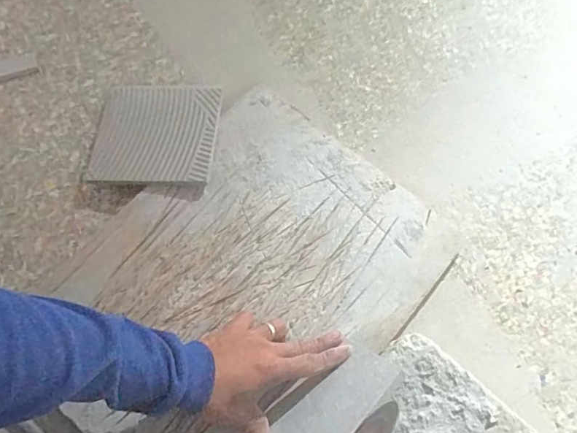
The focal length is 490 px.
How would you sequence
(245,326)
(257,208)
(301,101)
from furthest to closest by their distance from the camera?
(301,101), (257,208), (245,326)

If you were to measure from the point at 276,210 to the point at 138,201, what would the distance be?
165 millimetres

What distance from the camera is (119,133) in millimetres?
628

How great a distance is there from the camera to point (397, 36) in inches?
26.72

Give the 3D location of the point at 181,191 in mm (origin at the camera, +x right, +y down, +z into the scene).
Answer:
(-125, -29, 584)

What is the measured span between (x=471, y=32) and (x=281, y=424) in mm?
570

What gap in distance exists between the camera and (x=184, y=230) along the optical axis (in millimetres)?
571

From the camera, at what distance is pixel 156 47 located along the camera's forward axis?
686 millimetres

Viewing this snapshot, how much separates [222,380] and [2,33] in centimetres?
58.9

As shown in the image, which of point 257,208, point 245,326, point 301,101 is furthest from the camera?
point 301,101

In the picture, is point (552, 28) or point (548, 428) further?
point (552, 28)

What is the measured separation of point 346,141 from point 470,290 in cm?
24.2

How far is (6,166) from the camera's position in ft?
2.055

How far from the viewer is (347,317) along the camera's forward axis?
0.533 meters

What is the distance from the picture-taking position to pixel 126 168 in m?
0.593

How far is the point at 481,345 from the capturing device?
0.542 meters

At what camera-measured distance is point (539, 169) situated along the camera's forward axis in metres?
0.611

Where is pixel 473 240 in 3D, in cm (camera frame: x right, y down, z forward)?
(22.7, 2.9, 58.4)

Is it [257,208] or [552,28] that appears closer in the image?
[257,208]

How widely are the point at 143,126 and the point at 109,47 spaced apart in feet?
0.502

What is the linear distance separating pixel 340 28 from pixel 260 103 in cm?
17.6

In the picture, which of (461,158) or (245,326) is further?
(461,158)

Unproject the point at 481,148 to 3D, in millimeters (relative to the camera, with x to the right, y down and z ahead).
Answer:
(249, -88, 616)
